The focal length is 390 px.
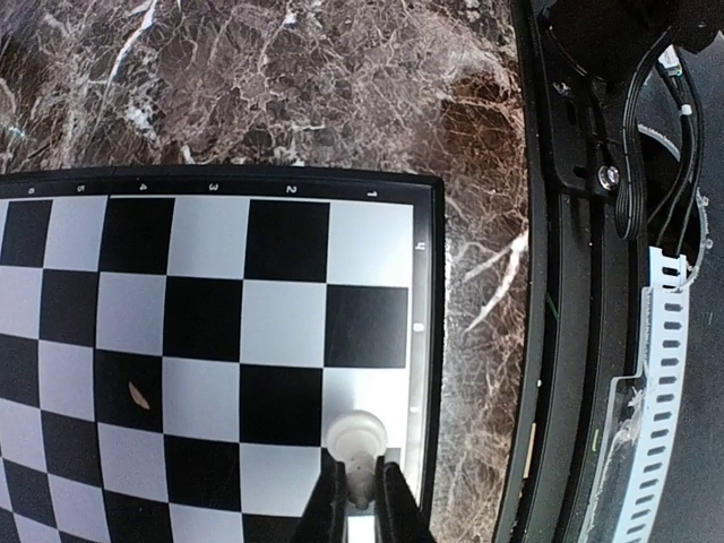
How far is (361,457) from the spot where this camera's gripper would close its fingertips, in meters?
0.006

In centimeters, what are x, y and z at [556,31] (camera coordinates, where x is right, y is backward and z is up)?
(11.3, -16.7, 13.5)

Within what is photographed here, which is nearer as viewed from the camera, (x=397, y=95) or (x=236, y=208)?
(x=236, y=208)

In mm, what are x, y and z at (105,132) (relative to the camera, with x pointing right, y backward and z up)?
(-124, -159, 70)

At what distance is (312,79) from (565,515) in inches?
10.35

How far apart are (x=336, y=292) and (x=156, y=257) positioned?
0.073 m

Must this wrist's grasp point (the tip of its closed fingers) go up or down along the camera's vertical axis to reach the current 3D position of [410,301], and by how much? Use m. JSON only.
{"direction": "up", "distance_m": 0.043}

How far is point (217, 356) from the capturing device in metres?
0.138

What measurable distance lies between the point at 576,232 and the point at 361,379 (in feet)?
0.432

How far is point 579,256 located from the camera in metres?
0.175

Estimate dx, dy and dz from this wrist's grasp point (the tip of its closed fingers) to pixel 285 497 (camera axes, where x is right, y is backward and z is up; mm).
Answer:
(-29, -42, -34)

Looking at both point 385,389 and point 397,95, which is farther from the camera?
point 397,95

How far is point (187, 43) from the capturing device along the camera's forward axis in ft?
0.552

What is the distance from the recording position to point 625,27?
124 millimetres

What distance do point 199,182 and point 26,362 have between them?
115 mm

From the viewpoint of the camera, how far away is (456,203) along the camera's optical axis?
172 mm

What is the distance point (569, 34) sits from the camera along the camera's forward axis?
0.158m

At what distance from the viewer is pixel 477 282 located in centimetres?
16.9

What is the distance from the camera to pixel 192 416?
0.135 metres

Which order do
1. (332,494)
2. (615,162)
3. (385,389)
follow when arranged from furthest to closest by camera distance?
(615,162) > (385,389) > (332,494)

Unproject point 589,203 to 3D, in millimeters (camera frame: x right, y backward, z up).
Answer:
(128, -180, 38)

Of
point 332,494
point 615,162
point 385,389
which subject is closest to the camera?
point 332,494

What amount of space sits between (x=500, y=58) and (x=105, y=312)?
234 mm

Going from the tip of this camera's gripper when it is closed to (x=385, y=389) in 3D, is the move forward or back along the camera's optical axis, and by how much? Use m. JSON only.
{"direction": "forward", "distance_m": 0.051}

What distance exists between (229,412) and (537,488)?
0.502 ft

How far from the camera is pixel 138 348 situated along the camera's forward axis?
5.33 inches

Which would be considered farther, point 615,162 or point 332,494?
point 615,162
